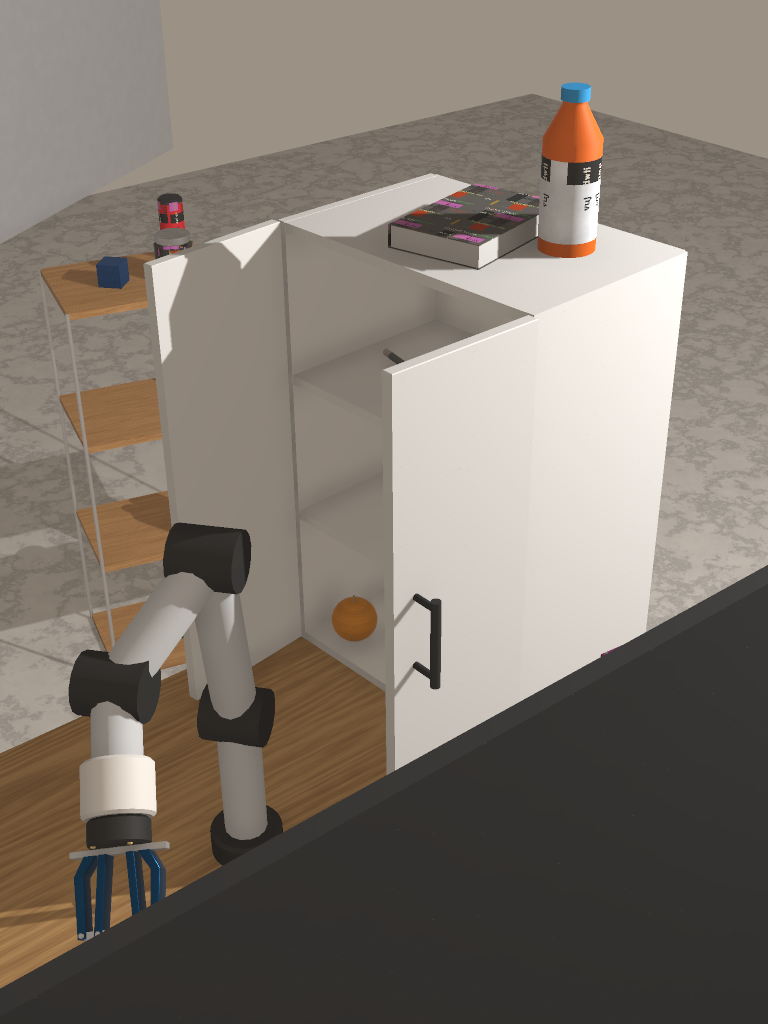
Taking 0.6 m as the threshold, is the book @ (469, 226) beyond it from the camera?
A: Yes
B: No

A: Yes

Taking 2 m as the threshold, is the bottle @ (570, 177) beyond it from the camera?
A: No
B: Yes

A: No

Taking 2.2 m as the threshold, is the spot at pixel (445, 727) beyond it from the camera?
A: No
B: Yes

A: No

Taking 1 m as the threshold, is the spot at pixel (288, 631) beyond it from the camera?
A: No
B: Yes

B: Yes

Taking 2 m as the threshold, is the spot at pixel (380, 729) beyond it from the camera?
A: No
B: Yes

A: No

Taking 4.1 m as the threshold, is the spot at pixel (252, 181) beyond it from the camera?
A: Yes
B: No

A: Yes

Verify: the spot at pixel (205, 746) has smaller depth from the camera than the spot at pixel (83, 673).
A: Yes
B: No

B: No

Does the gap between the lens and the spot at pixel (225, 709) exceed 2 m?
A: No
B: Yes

A: No

